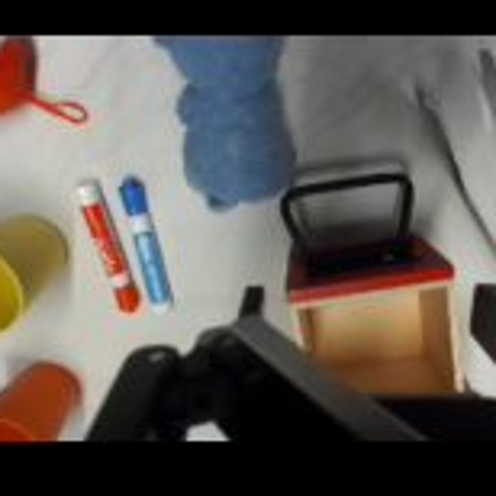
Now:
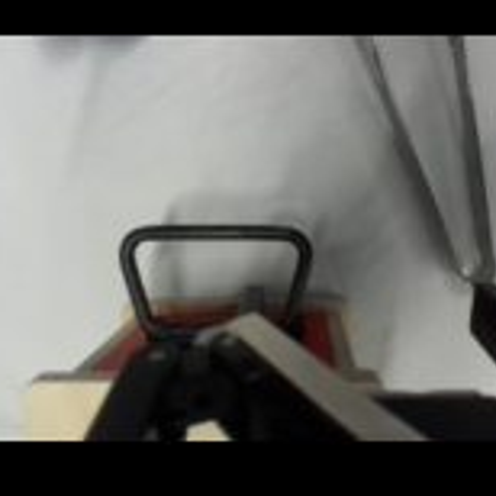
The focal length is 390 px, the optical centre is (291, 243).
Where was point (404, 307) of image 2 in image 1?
hidden
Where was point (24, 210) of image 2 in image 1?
[218, 304]
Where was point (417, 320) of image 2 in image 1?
hidden
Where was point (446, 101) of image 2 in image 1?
out of view
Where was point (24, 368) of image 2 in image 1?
hidden
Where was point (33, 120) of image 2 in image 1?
[218, 248]
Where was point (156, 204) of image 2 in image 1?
hidden
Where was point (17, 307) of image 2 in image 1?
hidden
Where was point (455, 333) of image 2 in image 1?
out of view
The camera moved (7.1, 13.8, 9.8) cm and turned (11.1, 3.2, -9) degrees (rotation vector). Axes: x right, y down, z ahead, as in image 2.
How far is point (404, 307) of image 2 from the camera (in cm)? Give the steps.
In image 1: hidden, so can't triangulate
Depth by eye ~ 27.1 cm
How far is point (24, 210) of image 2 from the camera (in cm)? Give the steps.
In image 1: (218, 304)
Lens distortion: small
Corrected for the turn = (218, 304) rotated by (-11.1, -3.2, 9) degrees = (176, 371)
Disparity in y = 371 - 210 = 161 px
Pixels from centre = 371 - 243 = 128 px
Depth = (focal length * move down - pixels from centre * move ahead) / disparity = (390 * 13.8 - 128 * 9.8) / 161 = (5382 - 1254.4) / 161 = 4127.6 / 161 = 25.6 cm
